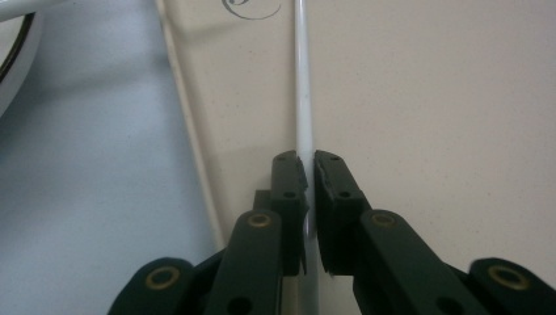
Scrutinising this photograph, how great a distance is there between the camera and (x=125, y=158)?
10.5 cm

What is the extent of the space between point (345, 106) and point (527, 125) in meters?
0.111

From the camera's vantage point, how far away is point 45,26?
0.364ft

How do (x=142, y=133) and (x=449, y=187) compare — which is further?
(x=449, y=187)

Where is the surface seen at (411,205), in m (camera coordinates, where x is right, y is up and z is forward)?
(0.059, -0.021, 0.126)

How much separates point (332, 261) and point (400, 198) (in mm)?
62

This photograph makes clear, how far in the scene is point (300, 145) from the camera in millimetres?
104

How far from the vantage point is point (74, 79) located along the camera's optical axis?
4.25 inches

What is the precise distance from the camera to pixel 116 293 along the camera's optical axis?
93mm

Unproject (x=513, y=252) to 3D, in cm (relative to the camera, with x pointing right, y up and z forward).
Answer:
(11.0, -4.4, 13.2)

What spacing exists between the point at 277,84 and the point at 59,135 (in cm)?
8.6

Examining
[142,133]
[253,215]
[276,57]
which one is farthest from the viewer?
[276,57]

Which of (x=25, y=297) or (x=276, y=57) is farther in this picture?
(x=276, y=57)

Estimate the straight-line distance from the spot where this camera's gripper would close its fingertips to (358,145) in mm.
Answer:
33

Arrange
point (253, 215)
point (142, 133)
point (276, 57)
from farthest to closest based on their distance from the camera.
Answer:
point (276, 57) > point (142, 133) > point (253, 215)

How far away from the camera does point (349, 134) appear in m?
0.128

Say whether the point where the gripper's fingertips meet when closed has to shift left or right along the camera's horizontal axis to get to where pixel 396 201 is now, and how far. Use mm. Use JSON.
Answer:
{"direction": "right", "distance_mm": 42}

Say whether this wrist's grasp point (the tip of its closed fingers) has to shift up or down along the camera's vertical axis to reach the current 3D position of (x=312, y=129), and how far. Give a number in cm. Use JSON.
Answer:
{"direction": "up", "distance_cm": 1.9}

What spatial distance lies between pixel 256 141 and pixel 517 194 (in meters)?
0.134

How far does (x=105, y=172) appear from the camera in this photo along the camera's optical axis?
4.02 inches

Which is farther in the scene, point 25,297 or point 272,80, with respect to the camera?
point 272,80

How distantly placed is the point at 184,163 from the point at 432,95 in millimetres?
127

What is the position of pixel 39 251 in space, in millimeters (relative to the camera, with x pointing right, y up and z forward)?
(-77, -30, 91)

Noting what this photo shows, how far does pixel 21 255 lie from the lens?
90mm

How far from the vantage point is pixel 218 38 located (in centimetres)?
12.6

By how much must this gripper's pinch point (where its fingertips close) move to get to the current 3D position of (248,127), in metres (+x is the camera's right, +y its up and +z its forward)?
(-0.022, 0.020, 0.004)
